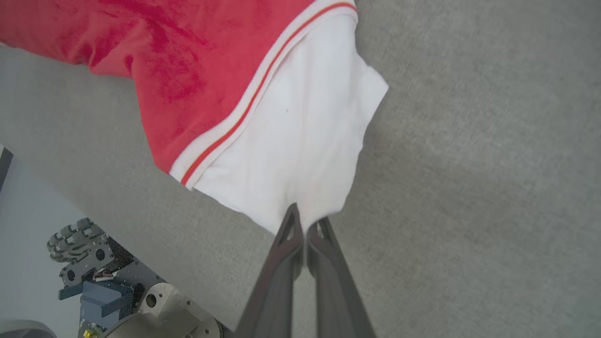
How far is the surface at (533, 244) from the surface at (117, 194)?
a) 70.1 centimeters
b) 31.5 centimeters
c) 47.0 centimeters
b

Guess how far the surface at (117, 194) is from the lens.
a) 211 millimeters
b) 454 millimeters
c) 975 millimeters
a

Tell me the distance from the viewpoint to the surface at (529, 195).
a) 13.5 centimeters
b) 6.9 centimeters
a

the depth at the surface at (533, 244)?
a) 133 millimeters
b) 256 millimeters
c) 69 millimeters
a

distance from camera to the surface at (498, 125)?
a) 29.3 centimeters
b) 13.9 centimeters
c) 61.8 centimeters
b

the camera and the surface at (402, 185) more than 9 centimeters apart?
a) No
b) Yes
b

